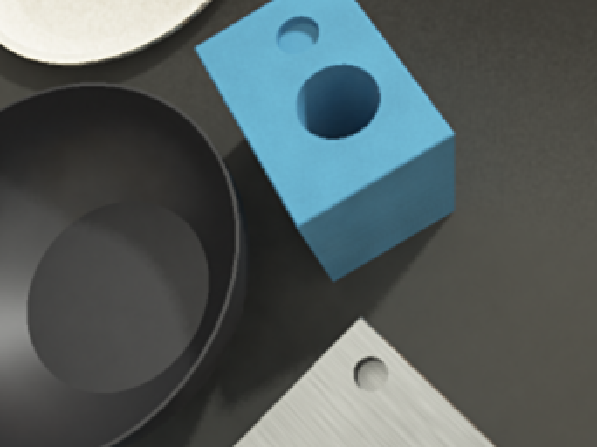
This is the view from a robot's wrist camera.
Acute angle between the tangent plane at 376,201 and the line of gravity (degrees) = 0
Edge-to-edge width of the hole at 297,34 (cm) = 1.4
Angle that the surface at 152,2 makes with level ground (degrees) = 0
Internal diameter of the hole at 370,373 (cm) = 1.0
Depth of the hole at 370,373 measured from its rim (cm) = 0.9
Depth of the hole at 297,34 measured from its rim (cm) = 0.3
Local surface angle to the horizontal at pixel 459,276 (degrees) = 0
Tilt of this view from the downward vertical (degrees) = 25
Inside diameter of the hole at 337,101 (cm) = 2.4
